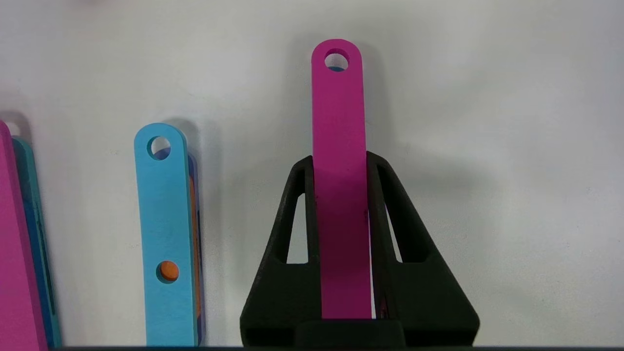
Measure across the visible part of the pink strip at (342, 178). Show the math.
True span ≈ 2.0 cm
Edge pixels: (314, 180), (366, 178)
Span in pixels = √((366 − 314)² + (180 − 178)²) = 52 px
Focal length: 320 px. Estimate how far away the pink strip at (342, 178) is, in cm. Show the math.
Depth = focal length × true span / span in pixels = 320 × 2.0 / 52 = 12.3 cm
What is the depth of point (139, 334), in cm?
13.9
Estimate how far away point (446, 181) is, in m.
0.13
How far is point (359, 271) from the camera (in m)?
0.12
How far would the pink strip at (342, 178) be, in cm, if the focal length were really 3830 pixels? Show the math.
Depth = focal length × true span / span in pixels = 3830 × 2.0 / 52 = 147.3 cm
